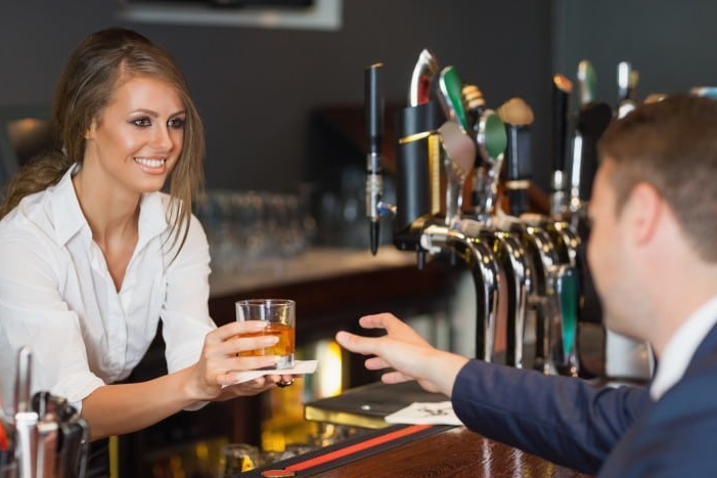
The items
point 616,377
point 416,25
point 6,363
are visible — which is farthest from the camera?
point 416,25

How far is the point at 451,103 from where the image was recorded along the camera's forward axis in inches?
94.0

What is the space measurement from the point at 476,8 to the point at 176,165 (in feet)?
13.6

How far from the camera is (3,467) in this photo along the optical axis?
1.35 metres

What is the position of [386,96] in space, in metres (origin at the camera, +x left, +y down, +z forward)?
(-0.13, -0.67, 5.58)

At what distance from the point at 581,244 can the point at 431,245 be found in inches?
17.3

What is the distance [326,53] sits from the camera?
5.34 meters

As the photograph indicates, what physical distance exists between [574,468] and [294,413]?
2.61 metres

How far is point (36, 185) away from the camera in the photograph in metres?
2.35

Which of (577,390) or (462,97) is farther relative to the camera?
(462,97)

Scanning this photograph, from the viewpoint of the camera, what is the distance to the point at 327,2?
17.6 ft

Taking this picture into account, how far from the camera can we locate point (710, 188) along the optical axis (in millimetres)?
1288

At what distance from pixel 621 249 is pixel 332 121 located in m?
3.95

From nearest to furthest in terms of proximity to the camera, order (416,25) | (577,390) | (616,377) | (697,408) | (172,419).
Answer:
(697,408) → (577,390) → (616,377) → (172,419) → (416,25)

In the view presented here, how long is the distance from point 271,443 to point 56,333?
184 centimetres

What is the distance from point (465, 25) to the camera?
6226mm

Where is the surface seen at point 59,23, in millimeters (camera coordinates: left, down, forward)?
(1055, -762, 4190)

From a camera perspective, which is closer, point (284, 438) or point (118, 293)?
point (118, 293)

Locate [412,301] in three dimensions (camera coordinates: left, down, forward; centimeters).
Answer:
(-23, 26, 498)

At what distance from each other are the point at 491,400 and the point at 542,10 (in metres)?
5.49

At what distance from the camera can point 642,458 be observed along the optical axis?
1229 millimetres

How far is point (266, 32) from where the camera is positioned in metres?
5.08

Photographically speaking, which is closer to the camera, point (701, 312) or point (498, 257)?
point (701, 312)
